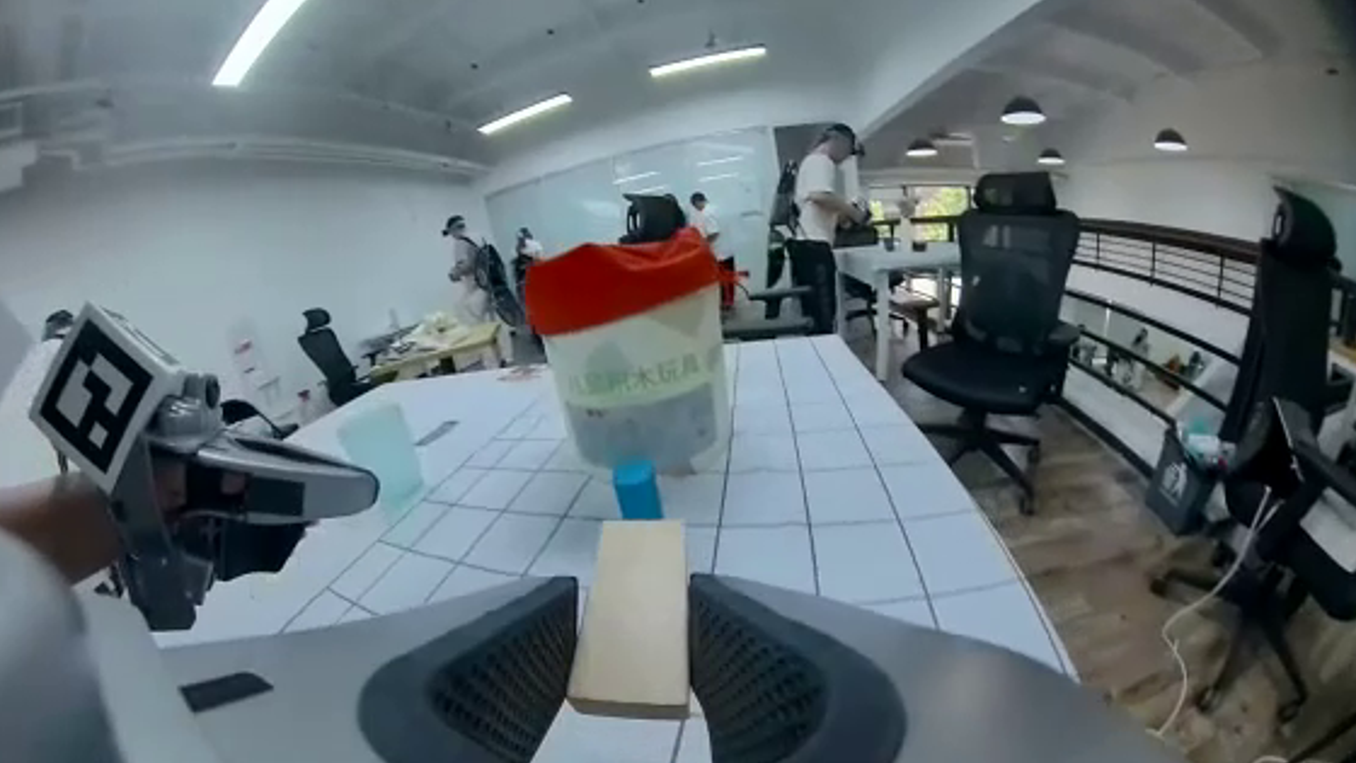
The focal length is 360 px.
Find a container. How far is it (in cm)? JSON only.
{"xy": [628, 323], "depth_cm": 27.7}
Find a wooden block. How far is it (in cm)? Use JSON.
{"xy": [633, 645], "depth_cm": 10.0}
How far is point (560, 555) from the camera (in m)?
0.267
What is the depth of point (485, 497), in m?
0.358
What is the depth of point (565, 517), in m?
0.311
